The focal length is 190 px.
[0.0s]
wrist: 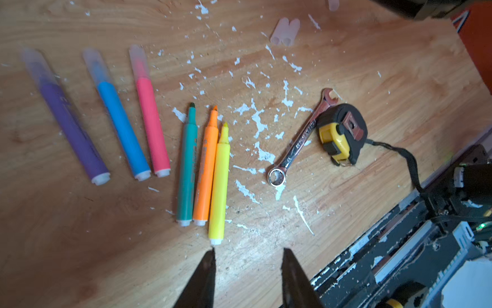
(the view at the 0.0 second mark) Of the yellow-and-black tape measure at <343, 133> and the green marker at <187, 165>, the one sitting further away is the yellow-and-black tape measure.
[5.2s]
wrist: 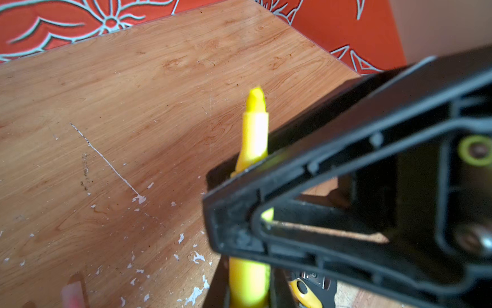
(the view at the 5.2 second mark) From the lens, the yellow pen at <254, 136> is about 6 centimeters away.
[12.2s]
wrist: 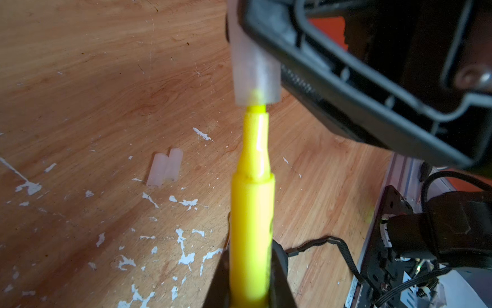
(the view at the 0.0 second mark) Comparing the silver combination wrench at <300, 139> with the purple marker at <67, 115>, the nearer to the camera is the purple marker.
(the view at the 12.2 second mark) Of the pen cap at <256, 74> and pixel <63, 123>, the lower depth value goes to the pen cap at <256, 74>.
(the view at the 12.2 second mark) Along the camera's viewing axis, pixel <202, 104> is 29 centimeters out.
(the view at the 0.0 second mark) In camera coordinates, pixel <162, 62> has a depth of 22 centimeters.
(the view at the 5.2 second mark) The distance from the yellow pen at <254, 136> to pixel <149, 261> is 24 centimeters.
